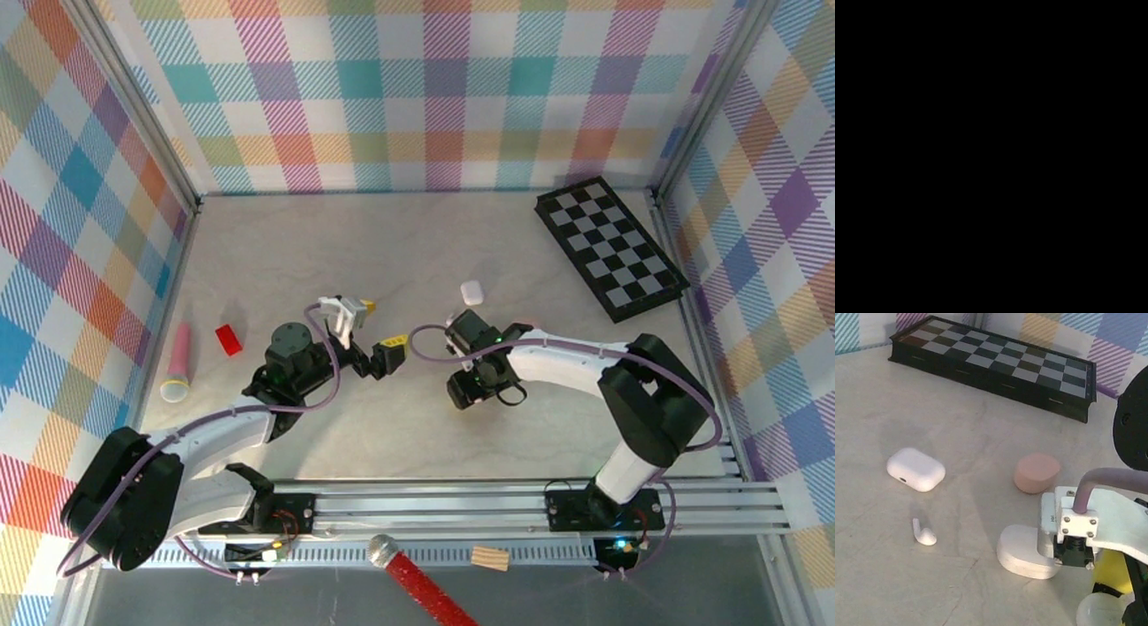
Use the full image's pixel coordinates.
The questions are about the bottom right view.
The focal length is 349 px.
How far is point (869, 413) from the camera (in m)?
0.468
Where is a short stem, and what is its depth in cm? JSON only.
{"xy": [916, 526], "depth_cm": 31.9}
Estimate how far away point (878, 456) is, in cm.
39.8
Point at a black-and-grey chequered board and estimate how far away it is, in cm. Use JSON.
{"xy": [994, 362], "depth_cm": 58.9}
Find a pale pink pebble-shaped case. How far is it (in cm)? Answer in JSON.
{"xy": [1037, 471], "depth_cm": 39.0}
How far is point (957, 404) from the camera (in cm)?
53.2
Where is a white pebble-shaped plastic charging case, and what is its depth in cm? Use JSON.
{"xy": [917, 469], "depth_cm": 36.2}
